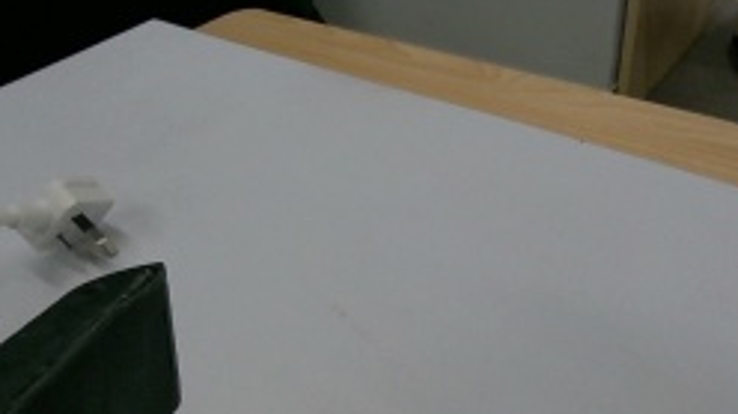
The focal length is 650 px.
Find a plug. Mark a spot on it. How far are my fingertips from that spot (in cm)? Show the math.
Where the fingertips would meet: at (463, 281), depth: about 11.2 cm
Plug: at (63, 212), depth: about 29.2 cm
Ahead = object depth - fingertip depth = 29.2 - 11.2 = 18.0 cm
Right of the fingertips: about -16.7 cm
Down from the fingertips: about -2.0 cm
Distance = sqrt(ahead^2 + right^2 + down^2) = sqrt(18.0^2 + (-16.7)^2 + (-2.0)^2) = 24.6 cm
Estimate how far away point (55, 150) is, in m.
0.405
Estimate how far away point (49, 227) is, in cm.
29.4
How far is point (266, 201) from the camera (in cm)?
34.4
